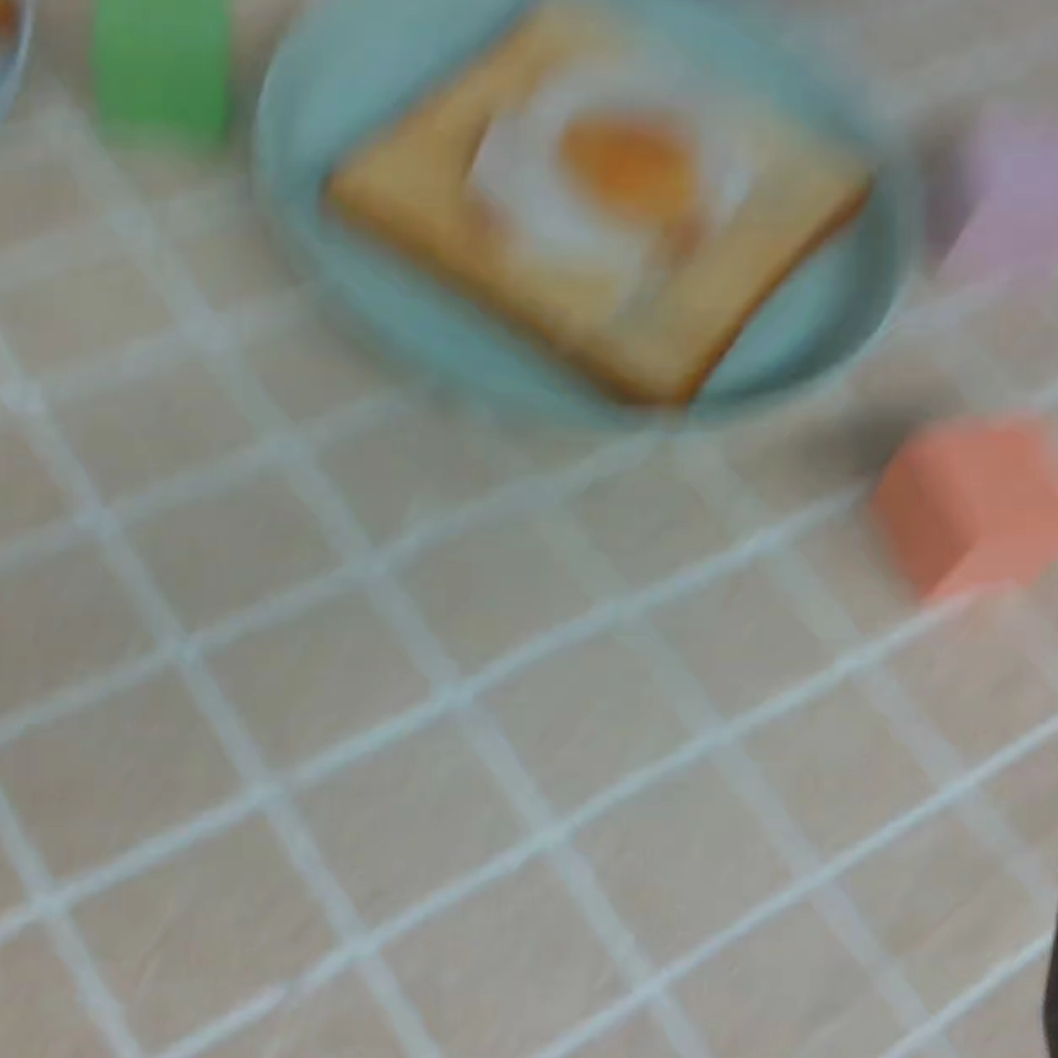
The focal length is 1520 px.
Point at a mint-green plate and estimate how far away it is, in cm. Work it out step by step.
Position in the image: (397, 29)
Edge pixels: (255, 126), (912, 265)
Apparent size = √((912 - 255)² + (265 - 126)²) = 672 px
Physical size ≈ 19.0 cm
Depth = focal length × physical size / apparent size = 1520 × 19.0 / 672 = 43.0 cm
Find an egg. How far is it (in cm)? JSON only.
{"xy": [615, 161], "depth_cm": 42.4}
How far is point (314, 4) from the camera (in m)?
0.452
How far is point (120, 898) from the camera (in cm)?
32.0
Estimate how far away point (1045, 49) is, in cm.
58.4
